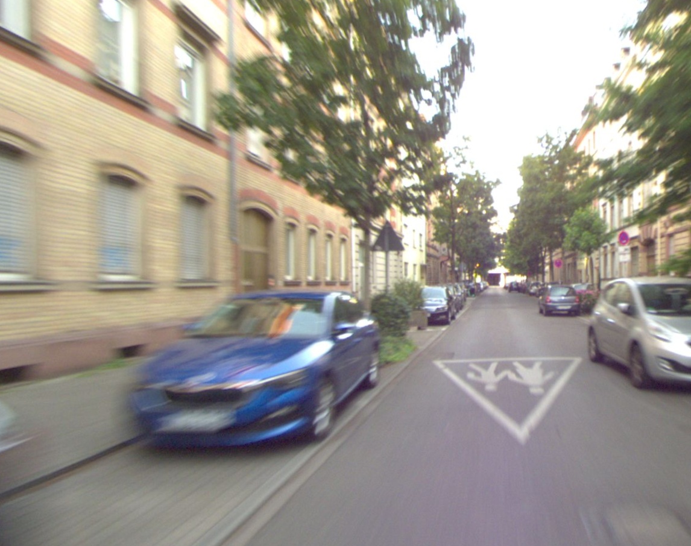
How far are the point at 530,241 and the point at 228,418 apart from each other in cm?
4883

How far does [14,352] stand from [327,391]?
5.15 m

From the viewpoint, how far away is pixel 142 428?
5.10m

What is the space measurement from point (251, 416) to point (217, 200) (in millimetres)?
9997

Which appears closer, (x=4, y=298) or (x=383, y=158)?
(x=4, y=298)

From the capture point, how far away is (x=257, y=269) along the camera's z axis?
16.7 m

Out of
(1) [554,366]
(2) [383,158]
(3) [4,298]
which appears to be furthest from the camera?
(2) [383,158]

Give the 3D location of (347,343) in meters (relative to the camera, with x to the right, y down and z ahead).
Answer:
(0.10, 0.80, 6.43)

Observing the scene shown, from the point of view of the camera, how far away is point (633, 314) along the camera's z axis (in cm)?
741

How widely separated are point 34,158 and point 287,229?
9.95 m

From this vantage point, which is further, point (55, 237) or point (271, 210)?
point (271, 210)

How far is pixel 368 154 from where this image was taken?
470 inches

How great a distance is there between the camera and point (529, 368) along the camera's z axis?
9.71 meters

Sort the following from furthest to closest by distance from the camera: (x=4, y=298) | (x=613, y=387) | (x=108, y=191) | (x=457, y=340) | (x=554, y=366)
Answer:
(x=457, y=340) > (x=108, y=191) > (x=554, y=366) > (x=4, y=298) > (x=613, y=387)

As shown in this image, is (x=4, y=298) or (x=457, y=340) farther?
(x=457, y=340)

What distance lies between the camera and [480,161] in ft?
121

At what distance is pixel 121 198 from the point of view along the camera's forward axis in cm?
1137

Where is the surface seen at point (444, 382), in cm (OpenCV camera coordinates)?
(172, 185, 911)

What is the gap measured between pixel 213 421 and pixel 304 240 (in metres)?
15.0

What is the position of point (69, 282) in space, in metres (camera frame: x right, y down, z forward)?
(-3.99, 0.18, 9.90)

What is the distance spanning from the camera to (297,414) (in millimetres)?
5066

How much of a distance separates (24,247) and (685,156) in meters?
9.69

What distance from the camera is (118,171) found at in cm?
1102
